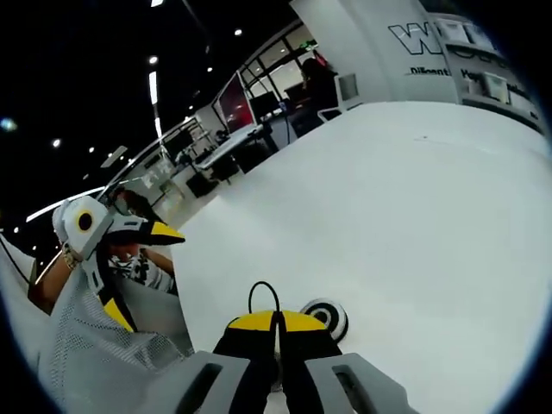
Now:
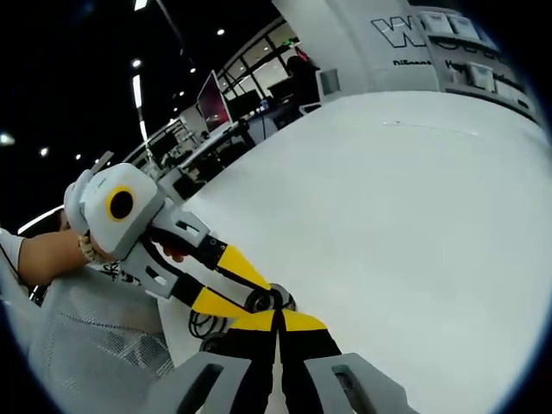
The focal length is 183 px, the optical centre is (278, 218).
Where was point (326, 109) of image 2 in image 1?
[347, 117]
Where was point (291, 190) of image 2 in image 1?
[321, 202]
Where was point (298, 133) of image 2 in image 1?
[322, 140]
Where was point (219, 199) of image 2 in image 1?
[242, 205]
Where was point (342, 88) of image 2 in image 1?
[361, 94]
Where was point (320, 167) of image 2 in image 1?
[349, 180]
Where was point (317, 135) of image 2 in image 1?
[342, 145]
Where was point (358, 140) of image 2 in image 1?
[384, 154]
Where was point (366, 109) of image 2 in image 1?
[388, 121]
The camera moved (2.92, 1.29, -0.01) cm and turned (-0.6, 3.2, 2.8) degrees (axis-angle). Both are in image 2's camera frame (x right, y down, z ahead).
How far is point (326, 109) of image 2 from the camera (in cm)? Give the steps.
In image 1: (347, 117)
Lens distortion: too large to triangulate
Depth ~ 61.5 cm
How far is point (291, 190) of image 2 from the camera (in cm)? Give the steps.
In image 1: (321, 202)
Lens distortion: small
Corrected for the turn = (321, 202) rotated by (0.6, -3.2, -2.8) degrees = (310, 198)
Disparity in x = 310 - 291 = 19 px
Pixels from centre = 310 - 278 = 32 px
Depth = (focal length * move right - pixels from centre * move ahead) / disparity = (183 * 2.92 - 32 * (-0.01)) / 19 = (534.36 - (-0.32)) / 19 = 534.68 / 19 = 28.1 cm
